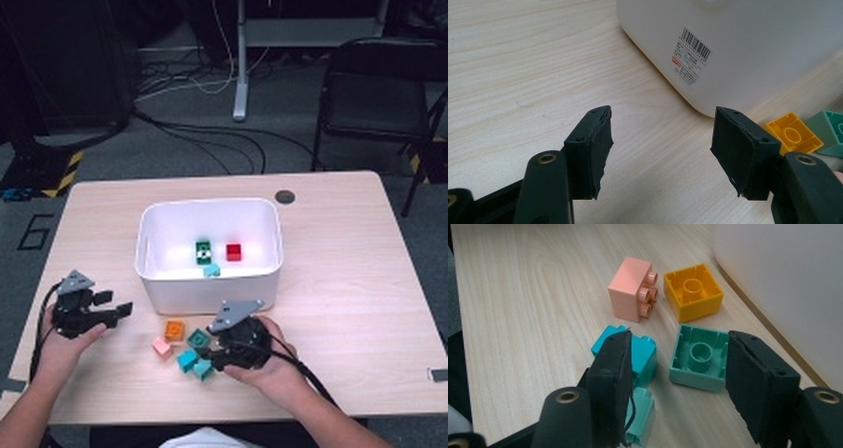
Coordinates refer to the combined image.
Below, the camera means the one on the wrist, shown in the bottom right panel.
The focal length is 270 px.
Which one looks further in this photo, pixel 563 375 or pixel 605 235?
pixel 605 235

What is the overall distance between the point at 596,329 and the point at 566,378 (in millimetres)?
40

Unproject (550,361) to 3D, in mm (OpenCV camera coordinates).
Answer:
(-64, 17, 181)

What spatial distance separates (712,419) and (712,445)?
0.049 feet

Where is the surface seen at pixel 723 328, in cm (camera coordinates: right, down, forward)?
(5.6, -0.5, 18.6)

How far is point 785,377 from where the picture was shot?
6.8 cm

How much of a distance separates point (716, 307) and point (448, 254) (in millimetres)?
1440

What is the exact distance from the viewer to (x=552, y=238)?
9.86 inches

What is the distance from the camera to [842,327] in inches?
4.89

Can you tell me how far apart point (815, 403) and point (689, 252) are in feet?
0.620

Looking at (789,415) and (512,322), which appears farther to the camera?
(512,322)

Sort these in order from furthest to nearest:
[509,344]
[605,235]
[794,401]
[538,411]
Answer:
1. [605,235]
2. [509,344]
3. [538,411]
4. [794,401]

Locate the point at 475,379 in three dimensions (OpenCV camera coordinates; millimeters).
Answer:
(-110, 29, 176)

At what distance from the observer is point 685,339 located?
0.544 feet

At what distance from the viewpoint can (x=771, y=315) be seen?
170 millimetres

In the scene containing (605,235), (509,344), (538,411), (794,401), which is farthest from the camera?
(605,235)

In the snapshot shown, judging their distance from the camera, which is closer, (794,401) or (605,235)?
(794,401)

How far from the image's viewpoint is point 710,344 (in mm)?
165

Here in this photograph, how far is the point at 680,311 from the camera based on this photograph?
17.5cm

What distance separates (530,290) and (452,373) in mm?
115

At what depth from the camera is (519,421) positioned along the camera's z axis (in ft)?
0.526

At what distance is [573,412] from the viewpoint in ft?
0.209

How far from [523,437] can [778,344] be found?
16.5cm
